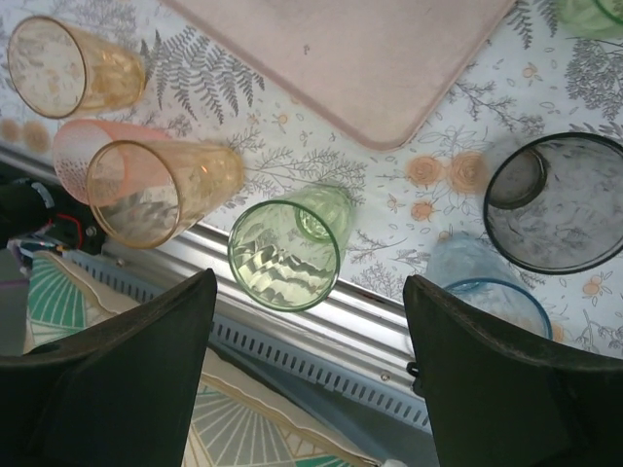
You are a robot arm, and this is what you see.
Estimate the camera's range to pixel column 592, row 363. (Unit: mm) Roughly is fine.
About 63 millimeters

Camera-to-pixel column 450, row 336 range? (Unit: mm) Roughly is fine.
About 98 millimeters

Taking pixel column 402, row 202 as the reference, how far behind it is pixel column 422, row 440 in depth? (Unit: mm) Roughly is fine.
About 77 millimeters

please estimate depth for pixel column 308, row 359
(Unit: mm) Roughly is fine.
About 453 millimeters

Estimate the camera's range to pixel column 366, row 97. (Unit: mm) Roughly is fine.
About 353 millimeters

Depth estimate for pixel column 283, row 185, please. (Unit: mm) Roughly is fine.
About 401 millimeters

